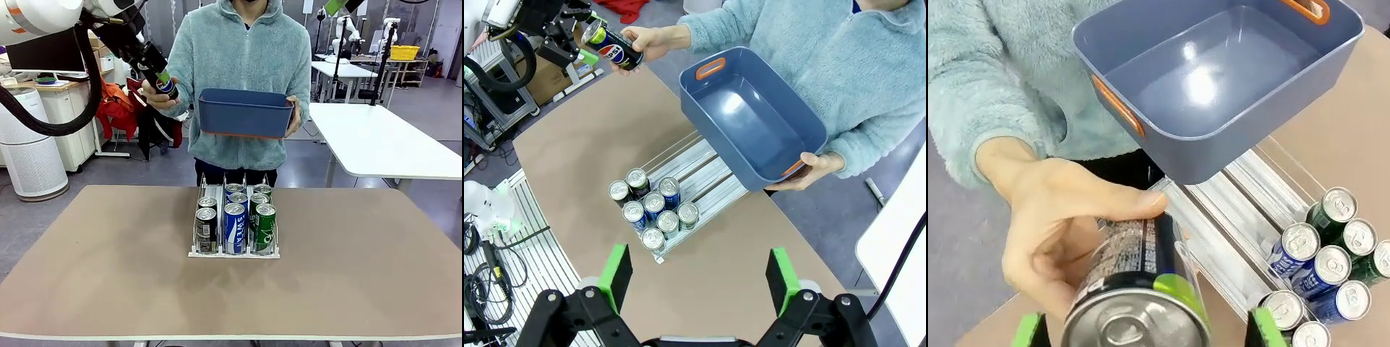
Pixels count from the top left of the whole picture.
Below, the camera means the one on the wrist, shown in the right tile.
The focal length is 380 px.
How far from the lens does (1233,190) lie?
0.642m

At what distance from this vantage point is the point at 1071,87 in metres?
0.516

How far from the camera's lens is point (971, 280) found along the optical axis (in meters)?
1.526

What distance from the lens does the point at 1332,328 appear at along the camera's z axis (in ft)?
1.731

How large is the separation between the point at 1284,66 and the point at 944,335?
1738mm

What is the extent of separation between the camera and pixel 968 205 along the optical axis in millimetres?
1698

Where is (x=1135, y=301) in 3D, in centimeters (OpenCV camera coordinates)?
(-0.9, 4.8, 13.5)

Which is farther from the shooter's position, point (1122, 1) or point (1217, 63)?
point (1217, 63)

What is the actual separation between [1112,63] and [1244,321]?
0.425m

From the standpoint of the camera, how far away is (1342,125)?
0.687 m

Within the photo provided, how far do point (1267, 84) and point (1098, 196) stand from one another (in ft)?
0.952

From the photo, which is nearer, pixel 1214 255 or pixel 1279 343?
pixel 1279 343

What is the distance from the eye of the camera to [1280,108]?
1.143 feet

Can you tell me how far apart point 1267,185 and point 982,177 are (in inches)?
19.00

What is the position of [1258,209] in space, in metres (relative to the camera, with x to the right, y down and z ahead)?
(0.171, 0.060, 0.625)

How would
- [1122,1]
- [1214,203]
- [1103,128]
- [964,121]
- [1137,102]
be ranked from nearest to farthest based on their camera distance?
[964,121] < [1122,1] < [1137,102] < [1103,128] < [1214,203]

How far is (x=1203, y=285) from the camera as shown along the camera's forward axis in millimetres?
580
